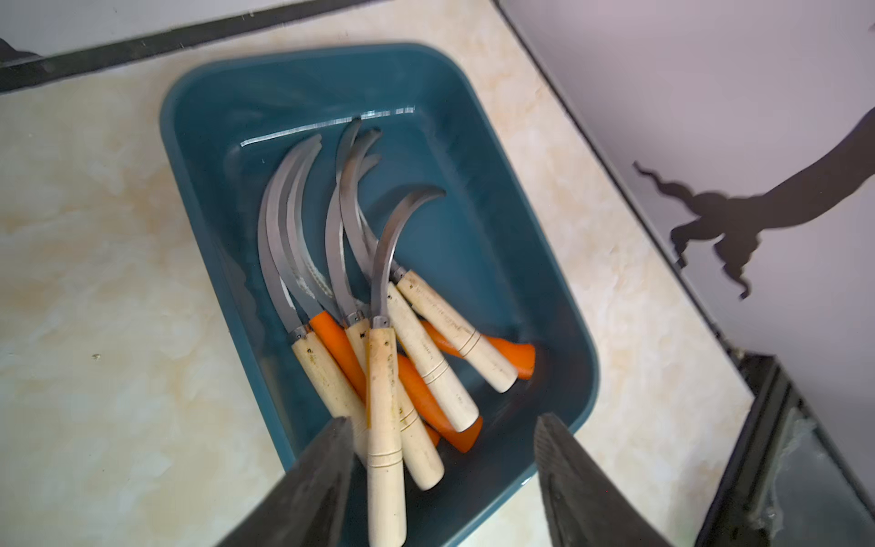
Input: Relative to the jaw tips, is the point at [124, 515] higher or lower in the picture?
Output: Lower.
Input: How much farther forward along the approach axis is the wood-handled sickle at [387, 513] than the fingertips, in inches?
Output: 1.5 inches.
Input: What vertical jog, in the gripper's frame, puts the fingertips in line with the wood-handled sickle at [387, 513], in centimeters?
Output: Down: 12.0 centimeters.
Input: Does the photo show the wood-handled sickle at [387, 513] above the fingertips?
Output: No.
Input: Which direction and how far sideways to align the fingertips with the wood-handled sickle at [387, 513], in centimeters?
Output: Left: 3.2 centimeters.
